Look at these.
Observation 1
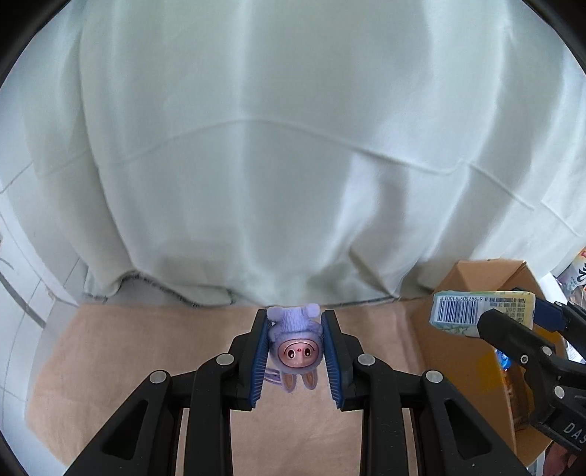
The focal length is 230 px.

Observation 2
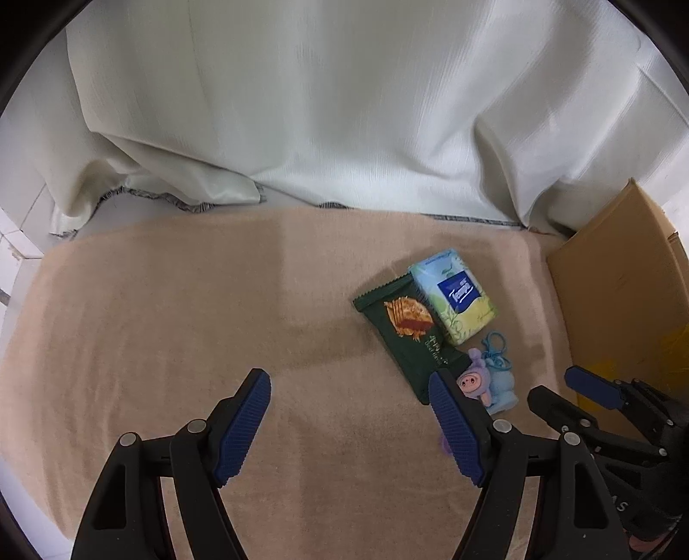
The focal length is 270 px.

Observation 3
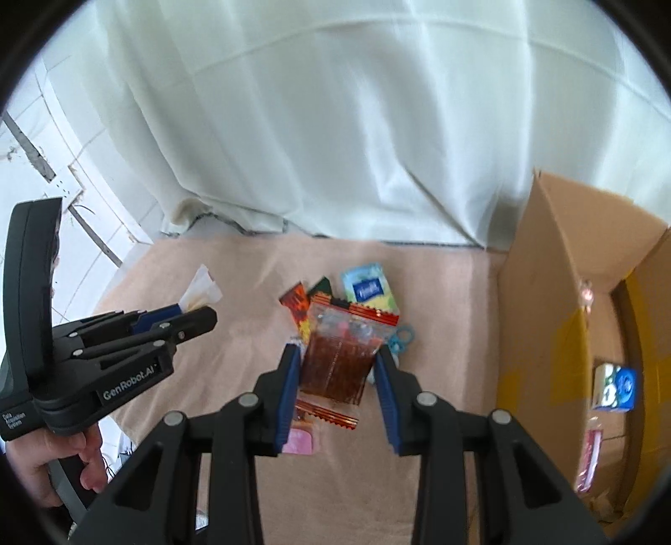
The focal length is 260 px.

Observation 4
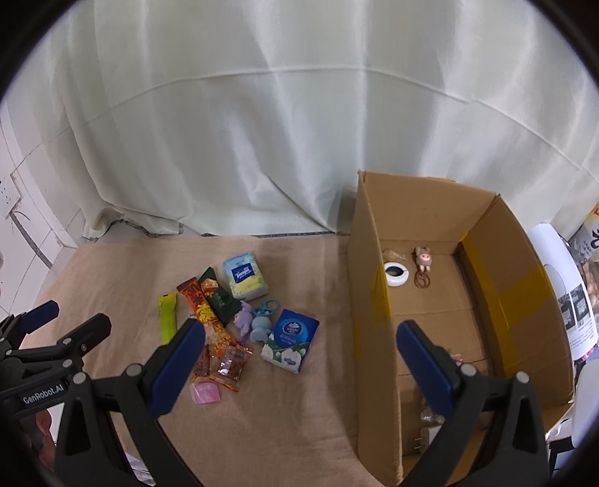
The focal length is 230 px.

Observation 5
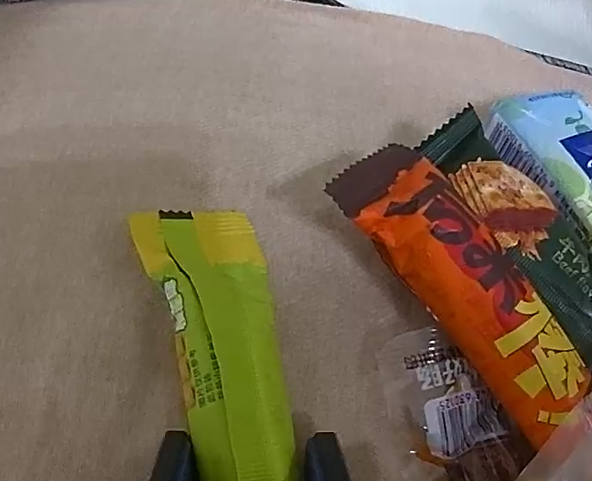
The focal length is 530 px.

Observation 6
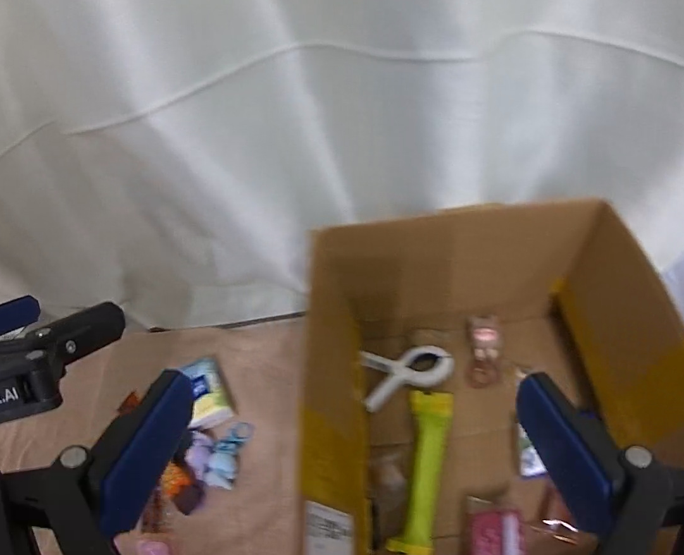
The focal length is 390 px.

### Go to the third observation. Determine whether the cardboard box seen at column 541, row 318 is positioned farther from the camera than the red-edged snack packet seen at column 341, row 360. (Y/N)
Y

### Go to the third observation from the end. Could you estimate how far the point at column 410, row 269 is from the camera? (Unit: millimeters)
I'd say 346 millimetres.

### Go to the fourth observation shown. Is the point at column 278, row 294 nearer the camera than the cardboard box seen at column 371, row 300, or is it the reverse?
It's the cardboard box seen at column 371, row 300.

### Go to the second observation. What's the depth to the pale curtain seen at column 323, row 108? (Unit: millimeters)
The pale curtain seen at column 323, row 108 sits about 154 millimetres away.

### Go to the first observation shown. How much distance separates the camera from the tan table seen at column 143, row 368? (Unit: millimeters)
Approximately 239 millimetres.

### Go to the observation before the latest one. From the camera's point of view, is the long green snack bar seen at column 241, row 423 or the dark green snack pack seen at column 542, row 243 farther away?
It would be the dark green snack pack.

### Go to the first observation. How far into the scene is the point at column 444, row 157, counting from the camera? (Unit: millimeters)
The camera is 227 millimetres from the point at column 444, row 157.

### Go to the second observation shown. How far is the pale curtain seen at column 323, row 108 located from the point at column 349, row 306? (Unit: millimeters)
Close to 158 millimetres.

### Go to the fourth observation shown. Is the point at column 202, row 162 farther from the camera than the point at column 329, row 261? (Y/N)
N

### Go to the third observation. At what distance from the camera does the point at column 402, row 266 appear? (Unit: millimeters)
Maybe 316 millimetres.

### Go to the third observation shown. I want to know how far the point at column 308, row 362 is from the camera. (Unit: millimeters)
Around 116 millimetres.

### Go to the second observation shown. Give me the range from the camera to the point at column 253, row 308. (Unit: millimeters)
Depth: 209 millimetres.

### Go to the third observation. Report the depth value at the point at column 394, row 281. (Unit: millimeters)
Looks like 306 millimetres.

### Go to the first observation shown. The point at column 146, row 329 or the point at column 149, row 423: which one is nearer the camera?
That would be the point at column 149, row 423.

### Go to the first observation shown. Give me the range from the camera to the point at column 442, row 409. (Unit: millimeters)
The depth is 42 millimetres.

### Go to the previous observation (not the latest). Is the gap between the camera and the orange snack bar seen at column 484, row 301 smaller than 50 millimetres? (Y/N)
N

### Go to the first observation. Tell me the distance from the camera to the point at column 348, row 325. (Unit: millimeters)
The point at column 348, row 325 sits about 328 millimetres away.

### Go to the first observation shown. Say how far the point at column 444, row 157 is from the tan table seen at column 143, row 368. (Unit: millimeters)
approx 503 millimetres

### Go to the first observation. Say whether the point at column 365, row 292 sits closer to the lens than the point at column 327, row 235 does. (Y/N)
N

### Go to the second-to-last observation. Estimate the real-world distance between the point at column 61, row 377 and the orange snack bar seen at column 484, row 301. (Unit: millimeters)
Estimated: 105 millimetres.

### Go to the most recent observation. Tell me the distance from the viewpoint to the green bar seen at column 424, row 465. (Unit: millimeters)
Approximately 283 millimetres.

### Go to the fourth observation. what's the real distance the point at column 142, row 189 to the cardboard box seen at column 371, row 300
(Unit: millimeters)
Somewhere around 386 millimetres.

